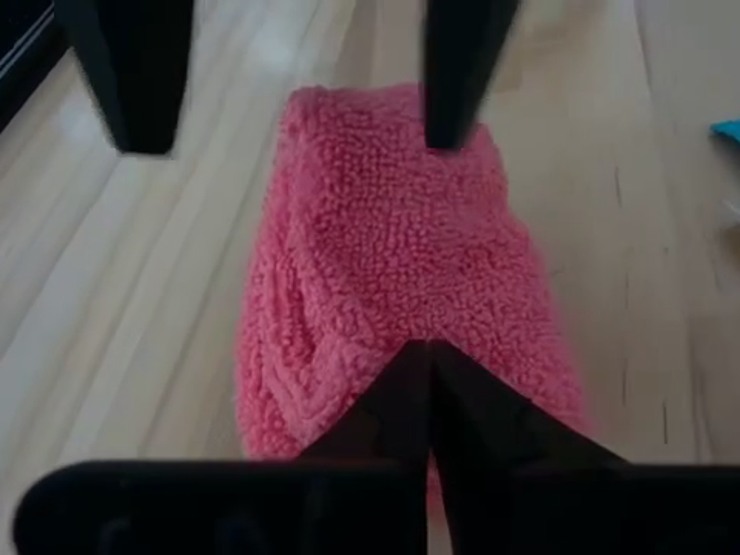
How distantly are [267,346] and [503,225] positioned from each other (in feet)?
0.22

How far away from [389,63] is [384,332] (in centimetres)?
17.3

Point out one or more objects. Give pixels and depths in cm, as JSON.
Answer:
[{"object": "small bunched pink microfiber towel", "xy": [387, 293], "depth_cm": 11.8}]

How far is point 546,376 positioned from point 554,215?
7.0 cm

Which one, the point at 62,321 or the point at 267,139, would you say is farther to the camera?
the point at 267,139

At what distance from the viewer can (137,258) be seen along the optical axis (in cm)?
22.0

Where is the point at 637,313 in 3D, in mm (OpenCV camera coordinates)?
(76, 10, 137)

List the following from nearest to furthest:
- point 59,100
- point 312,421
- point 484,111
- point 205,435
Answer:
1. point 312,421
2. point 205,435
3. point 484,111
4. point 59,100

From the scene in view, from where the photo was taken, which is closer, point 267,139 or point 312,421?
point 312,421

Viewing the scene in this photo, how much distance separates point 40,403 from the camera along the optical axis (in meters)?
0.19

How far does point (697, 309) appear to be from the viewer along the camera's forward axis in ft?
0.43

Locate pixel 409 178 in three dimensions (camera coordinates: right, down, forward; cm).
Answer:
(1.0, -2.5, 12.7)

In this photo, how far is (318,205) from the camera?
0.12m

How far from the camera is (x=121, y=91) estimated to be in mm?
92

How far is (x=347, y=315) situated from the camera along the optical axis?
4.53 inches

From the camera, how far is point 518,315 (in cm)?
11.7

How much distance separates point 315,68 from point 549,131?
13.3cm

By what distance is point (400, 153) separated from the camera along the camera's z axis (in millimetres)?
128
